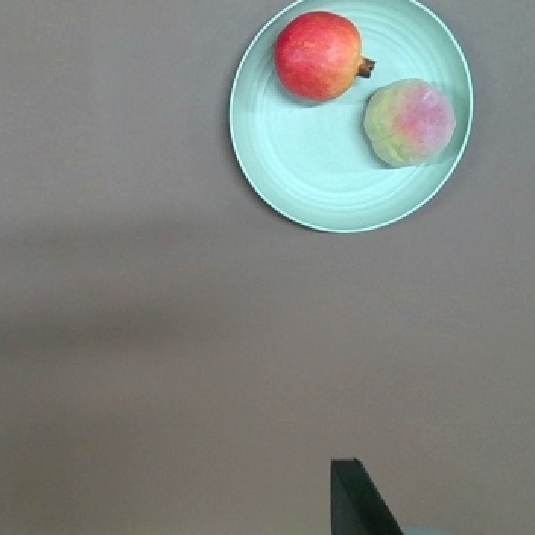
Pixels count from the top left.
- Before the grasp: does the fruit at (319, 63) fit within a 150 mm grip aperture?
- yes
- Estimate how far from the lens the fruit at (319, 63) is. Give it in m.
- about 0.496 m
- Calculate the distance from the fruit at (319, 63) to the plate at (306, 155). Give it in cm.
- about 10.3 cm
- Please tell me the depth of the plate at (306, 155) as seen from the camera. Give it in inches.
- about 22.7 in
